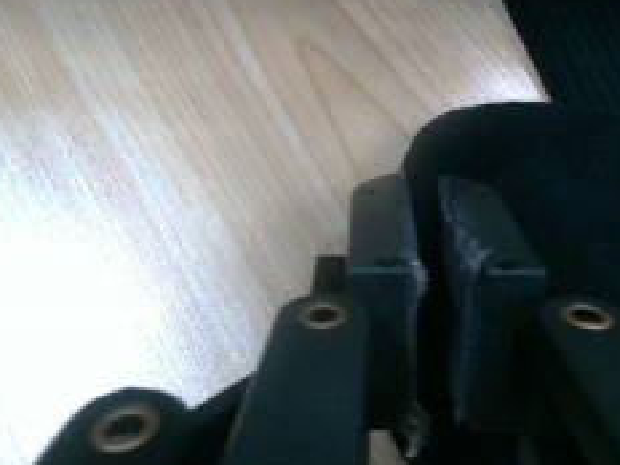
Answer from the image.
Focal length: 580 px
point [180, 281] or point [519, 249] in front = Point [519, 249]
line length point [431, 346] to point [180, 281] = 51 mm
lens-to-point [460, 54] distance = 127 mm
